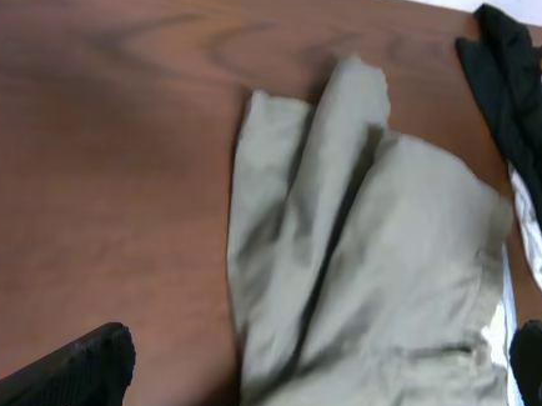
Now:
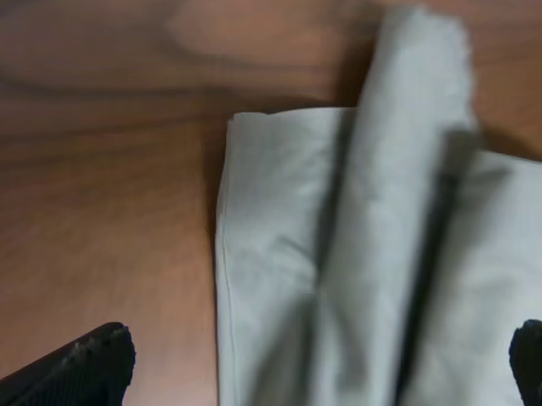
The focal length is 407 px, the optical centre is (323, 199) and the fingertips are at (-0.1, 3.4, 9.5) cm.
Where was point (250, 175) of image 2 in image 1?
[258, 126]
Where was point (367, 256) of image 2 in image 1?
[318, 169]
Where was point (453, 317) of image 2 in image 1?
[362, 211]
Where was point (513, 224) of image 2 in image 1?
[399, 168]
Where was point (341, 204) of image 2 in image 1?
[305, 150]
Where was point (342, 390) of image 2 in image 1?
[297, 236]
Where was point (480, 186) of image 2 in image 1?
[382, 149]
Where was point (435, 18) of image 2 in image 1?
[368, 65]
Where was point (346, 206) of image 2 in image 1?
[307, 150]
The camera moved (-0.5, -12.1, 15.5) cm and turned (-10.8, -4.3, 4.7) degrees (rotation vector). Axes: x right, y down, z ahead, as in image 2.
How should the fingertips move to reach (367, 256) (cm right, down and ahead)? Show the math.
Match in image 1: (318, 169)
Lens distortion: small
Corrected for the turn = (318, 169) rotated by (10.8, 4.3, -4.7) degrees = (343, 89)
Shift in y = 89 - 256 = -167 px
Pixels from centre = 89 - 199 = -110 px
Depth = (focal length * move down - pixels from centre * move ahead) / shift = (407 * (-12.1) - (-110) * 15.5) / (-167) = (-4924.7 - (-1705)) / (-167) = -3219.7 / (-167) = 19.3 cm
Right of the camera = (x - centre x) * depth / focal length = (367 - 323) * 19.3 / 407 = 2.1 cm
Down from the camera = (y - centre y) * depth / focal length = (256 - 199) * 19.3 / 407 = 2.7 cm
From the fingertips = (right, down, depth) - fingertips = (2.1, 2.7, 19.3) - (-0.1, 3.4, 9.5) = (2.2, -0.7, 9.8) cm
Between the fingers? no
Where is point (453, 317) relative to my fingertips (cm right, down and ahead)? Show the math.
Match in image 1: (362, 211)
Lens distortion: small
Corrected for the turn = (362, 211) rotated by (10.8, 4.3, -4.7) degrees = (392, 129)
Shift in y = 129 - 317 = -188 px
Pixels from centre = 129 - 199 = -70 px
Depth = (focal length * move down - pixels from centre * move ahead) / shift = (407 * (-12.1) - (-70) * 15.5) / (-188) = (-4924.7 - (-1085)) / (-188) = -3839.7 / (-188) = 20.4 cm
Right of the camera = (x - centre x) * depth / focal length = (453 - 323) * 20.4 / 407 = 6.5 cm
Down from the camera = (y - centre y) * depth / focal length = (317 - 199) * 20.4 / 407 = 5.9 cm
From the fingertips = (right, down, depth) - fingertips = (6.5, 5.9, 20.4) - (-0.1, 3.4, 9.5) = (6.6, 2.5, 10.9) cm
Between the fingers? no
